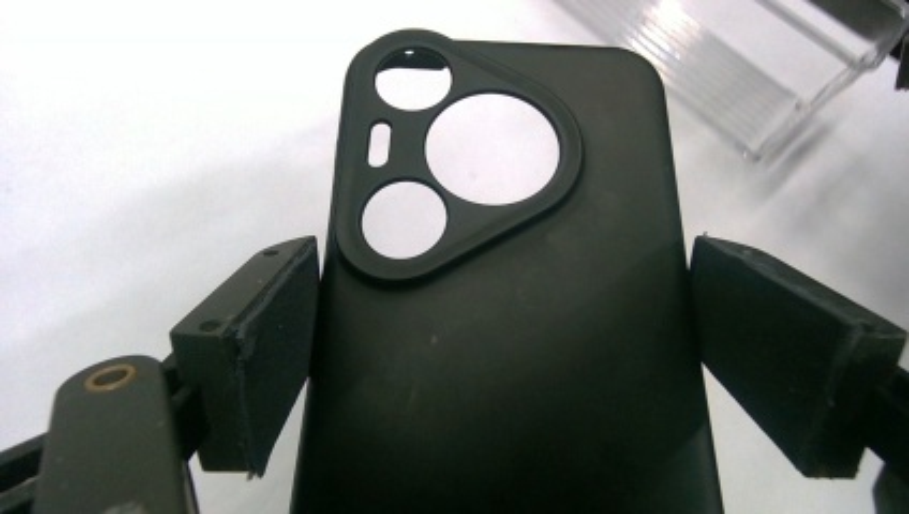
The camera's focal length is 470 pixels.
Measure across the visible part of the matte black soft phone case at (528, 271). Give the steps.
Actual size ≈ 7.3 cm
Opposite edges: (324, 270), (686, 273)
Size in pixels = √((686 − 324)² + (273 − 270)²) = 362 px
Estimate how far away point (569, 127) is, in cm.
9.9
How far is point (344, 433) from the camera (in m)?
0.085
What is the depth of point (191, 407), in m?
0.062
